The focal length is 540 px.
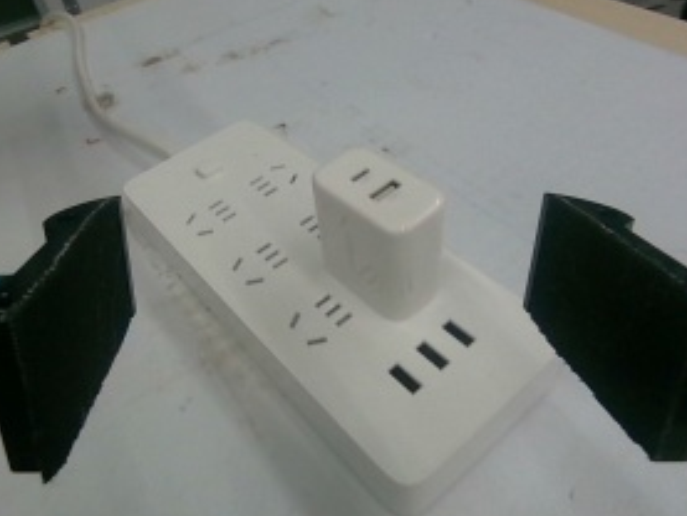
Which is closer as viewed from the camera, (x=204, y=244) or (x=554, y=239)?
(x=554, y=239)

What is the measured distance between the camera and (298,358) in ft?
0.662

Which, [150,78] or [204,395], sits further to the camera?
[150,78]

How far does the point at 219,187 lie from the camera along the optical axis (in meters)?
0.275

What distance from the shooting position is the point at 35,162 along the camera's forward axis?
35.6 cm

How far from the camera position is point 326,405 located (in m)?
0.189

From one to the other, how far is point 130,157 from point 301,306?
0.202m

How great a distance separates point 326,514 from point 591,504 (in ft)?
0.294

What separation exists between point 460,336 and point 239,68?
1.017 ft

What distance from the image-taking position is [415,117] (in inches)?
13.94

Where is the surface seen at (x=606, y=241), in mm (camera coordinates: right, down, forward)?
(43, -3, 94)

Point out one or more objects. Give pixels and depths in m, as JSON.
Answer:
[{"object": "strip", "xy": [271, 321], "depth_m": 0.215}, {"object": "charger", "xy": [380, 226], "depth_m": 0.182}]

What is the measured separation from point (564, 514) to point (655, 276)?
13.7 cm

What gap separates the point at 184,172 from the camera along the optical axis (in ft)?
0.933

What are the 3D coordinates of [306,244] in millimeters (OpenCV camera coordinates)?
(-17, -6, 242)

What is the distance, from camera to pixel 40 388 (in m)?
0.073

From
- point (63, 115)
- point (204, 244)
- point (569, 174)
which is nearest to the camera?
point (204, 244)

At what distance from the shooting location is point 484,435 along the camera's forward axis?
187 millimetres
